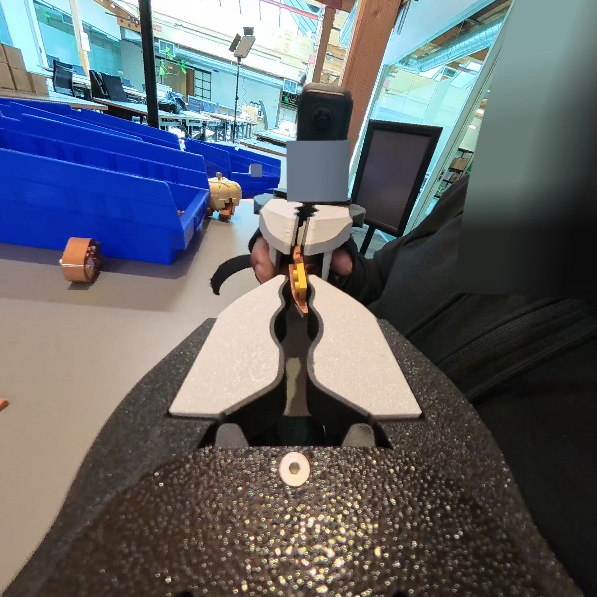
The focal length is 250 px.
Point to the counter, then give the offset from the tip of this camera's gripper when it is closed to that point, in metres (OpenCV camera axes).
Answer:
[97,339], offset (-0.164, 0.044, 0.062)

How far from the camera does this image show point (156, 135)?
70.7 cm

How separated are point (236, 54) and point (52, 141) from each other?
150.84 inches

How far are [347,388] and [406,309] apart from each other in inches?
7.09

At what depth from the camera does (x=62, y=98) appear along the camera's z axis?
219.2 centimetres

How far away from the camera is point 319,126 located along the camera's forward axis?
0.693 ft

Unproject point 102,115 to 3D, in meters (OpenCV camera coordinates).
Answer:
(-0.531, -0.495, 0.679)

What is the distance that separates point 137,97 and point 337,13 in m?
3.872

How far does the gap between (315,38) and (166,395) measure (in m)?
6.880

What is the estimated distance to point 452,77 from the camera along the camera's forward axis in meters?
3.760

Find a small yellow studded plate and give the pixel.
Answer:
[300, 274]

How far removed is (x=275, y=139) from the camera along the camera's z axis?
4.156m

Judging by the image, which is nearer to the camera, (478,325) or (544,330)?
(544,330)

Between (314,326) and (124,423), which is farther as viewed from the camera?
(314,326)

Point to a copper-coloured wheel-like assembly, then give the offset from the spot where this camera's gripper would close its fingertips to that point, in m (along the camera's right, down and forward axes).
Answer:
(82,260), offset (-0.205, -0.026, 0.096)

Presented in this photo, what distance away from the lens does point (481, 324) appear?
16.2cm

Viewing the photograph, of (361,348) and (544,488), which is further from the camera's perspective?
(544,488)

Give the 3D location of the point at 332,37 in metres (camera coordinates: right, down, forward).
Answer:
(0.636, -4.929, 4.724)

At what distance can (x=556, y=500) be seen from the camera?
0.106 metres

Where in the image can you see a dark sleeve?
[452, 258]

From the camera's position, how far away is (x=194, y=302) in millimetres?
271
